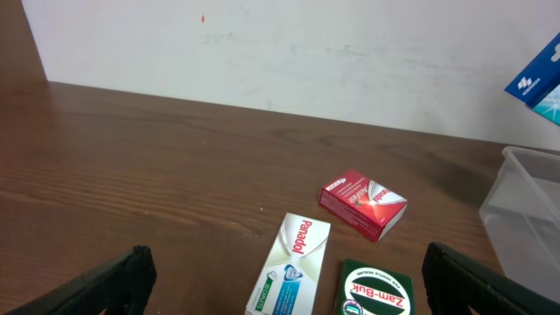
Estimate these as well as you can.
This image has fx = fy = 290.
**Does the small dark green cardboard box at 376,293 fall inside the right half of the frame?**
Yes.

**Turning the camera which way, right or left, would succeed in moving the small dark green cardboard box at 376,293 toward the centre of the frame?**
Right.

